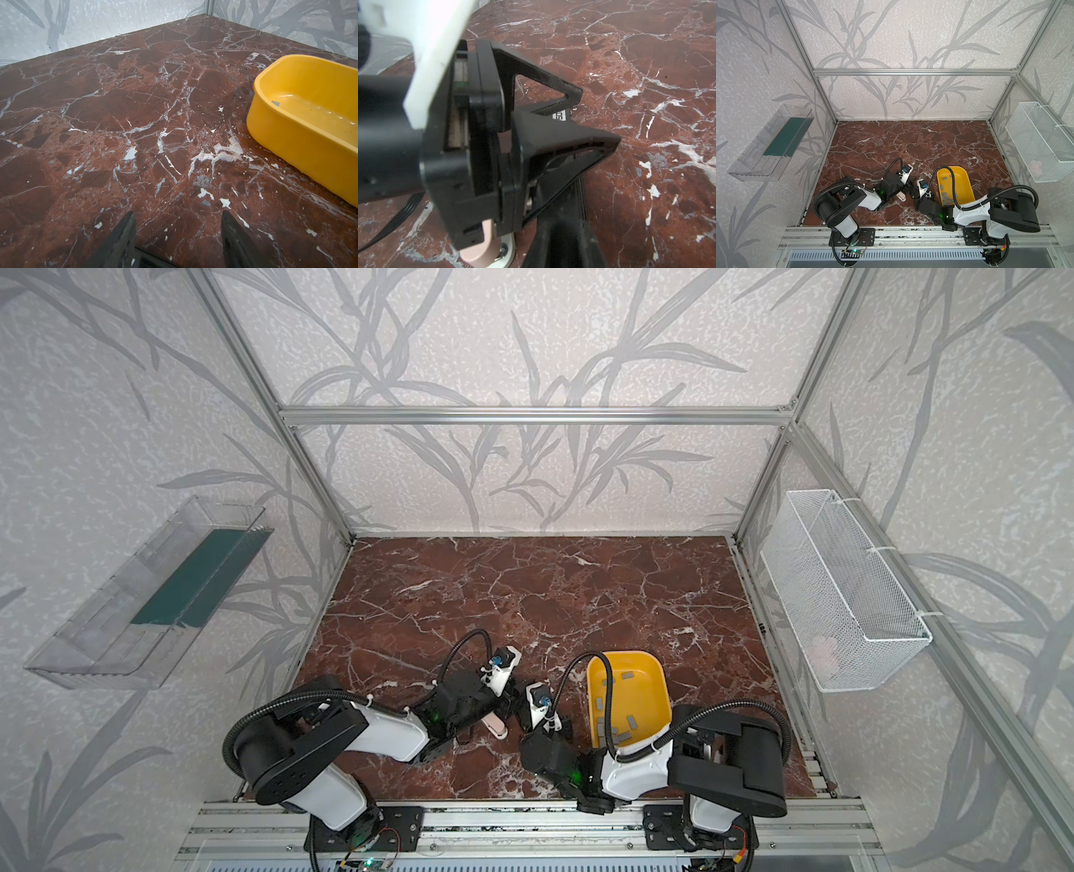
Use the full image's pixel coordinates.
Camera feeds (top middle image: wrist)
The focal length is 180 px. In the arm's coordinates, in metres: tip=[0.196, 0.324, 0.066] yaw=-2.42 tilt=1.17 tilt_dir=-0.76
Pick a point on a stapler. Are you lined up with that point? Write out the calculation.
Stapler: pixel (480, 253)
Where the gripper would land if it went straight down: (560, 229)
Gap right in the image ≈ -0.057 m
Gap up in the image ≈ -0.006 m
Image right, in the arm's axes = (cos(yaw), sin(yaw)) = (cos(-2.42), sin(-2.42)) = (-0.751, -0.661)
Image up, in the arm's axes = (-sin(yaw), cos(yaw)) = (0.661, -0.751)
Move = gap right · image right + gap up · image up = -0.057 · (-0.751, -0.661) + (-0.006) · (0.661, -0.751) = (0.039, 0.042) m
Target = tip + move = (0.196, 0.324) + (0.039, 0.042) = (0.235, 0.366) m
Distance to move = √(0.039² + 0.042²) = 0.057 m
Lined up (within 0.02 m)? 0.057 ≥ 0.02, so no
